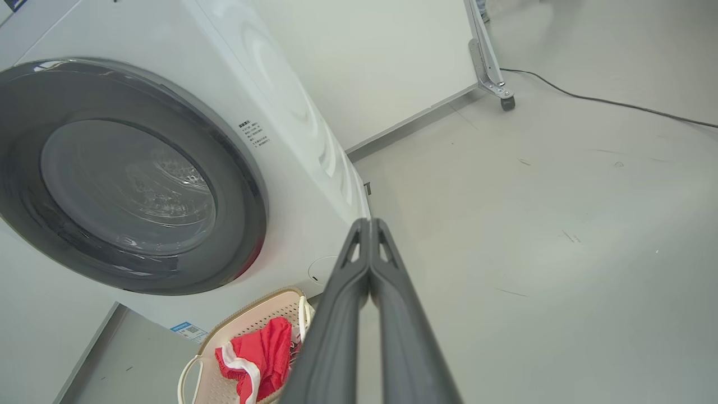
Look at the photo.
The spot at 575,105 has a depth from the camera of 27 inches.
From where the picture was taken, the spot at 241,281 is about 24 inches away.
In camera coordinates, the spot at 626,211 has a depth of 17 inches.
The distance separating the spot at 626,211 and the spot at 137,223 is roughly 35 inches.
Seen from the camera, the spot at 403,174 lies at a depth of 35 inches.
